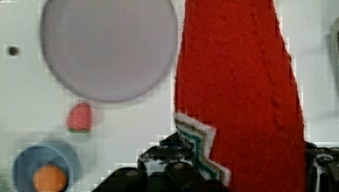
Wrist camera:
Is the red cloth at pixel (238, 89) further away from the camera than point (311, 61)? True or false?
False
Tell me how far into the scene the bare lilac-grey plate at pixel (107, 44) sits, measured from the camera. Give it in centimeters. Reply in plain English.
The distance between the lens and the bare lilac-grey plate at pixel (107, 44) is 47.2 cm.
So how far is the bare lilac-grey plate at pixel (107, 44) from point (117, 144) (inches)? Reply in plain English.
The direct distance between the bare lilac-grey plate at pixel (107, 44) and point (117, 144) works out to 7.0 in.
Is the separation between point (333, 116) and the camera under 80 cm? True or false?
True
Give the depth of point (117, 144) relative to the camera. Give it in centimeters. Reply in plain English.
The depth of point (117, 144) is 49.0 cm.
